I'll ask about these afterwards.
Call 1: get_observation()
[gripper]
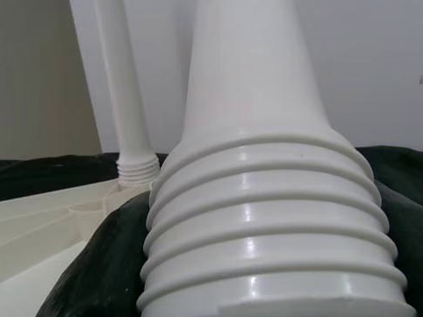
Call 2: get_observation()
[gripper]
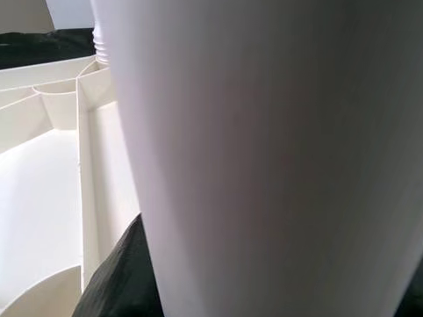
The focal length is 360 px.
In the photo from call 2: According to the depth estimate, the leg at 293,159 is 4.8 centimeters from the camera.
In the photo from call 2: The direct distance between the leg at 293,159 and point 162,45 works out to 2.3 centimeters.
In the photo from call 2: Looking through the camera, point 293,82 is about 4.3 centimeters away.
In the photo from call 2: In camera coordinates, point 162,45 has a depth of 4.5 centimeters.
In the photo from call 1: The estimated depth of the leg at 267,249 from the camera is 5.4 centimeters.
